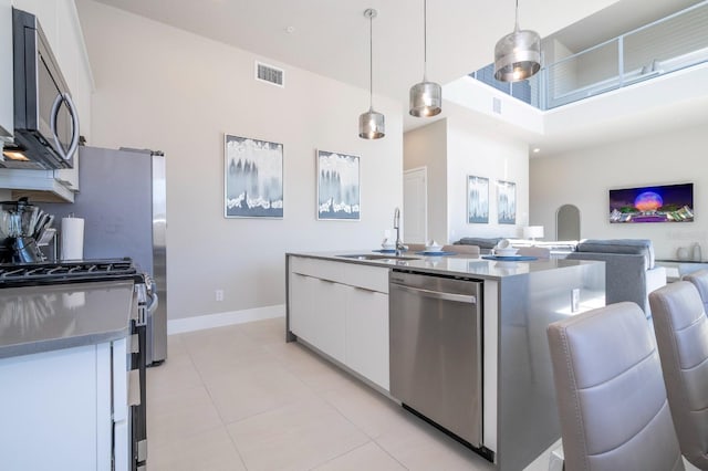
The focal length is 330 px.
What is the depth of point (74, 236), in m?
2.205
